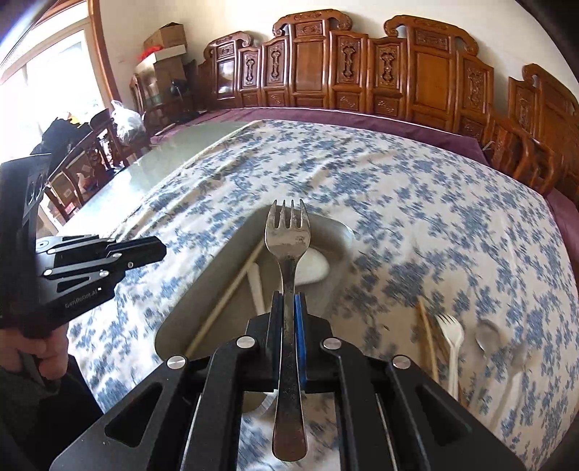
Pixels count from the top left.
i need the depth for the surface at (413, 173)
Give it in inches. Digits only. 14.8
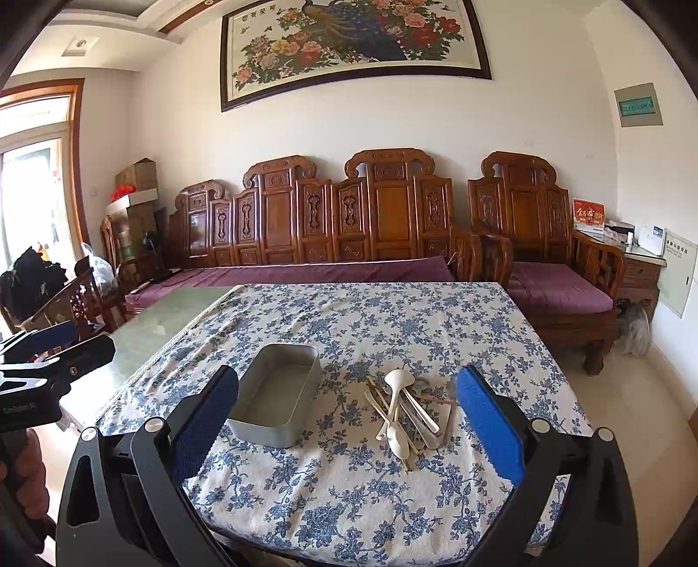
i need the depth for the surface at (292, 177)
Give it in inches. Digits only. 60.7
